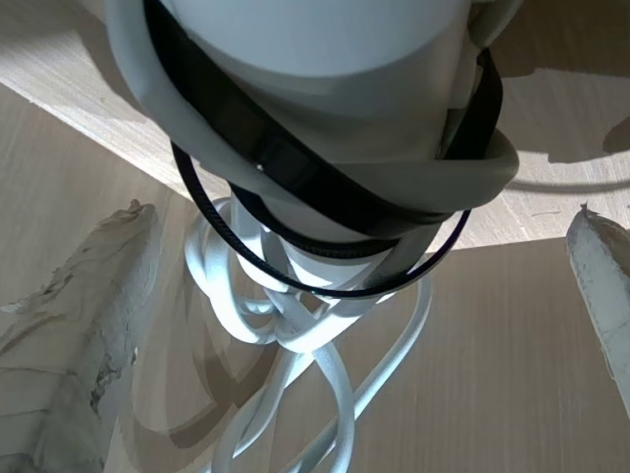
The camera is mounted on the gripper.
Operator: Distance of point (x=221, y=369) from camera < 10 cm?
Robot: No
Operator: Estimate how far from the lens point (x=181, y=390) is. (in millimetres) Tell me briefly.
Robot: From where the picture was taken, point (x=181, y=390) is about 177 mm away.
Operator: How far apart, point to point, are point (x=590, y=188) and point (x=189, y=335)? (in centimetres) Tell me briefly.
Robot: The actual distance between point (x=590, y=188) and point (x=189, y=335) is close to 13.4 cm.
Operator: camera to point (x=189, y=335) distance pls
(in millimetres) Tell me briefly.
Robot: Looking through the camera, point (x=189, y=335) is about 181 mm away.
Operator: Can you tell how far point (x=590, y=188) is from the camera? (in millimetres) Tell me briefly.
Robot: In camera coordinates, point (x=590, y=188) has a depth of 156 mm.
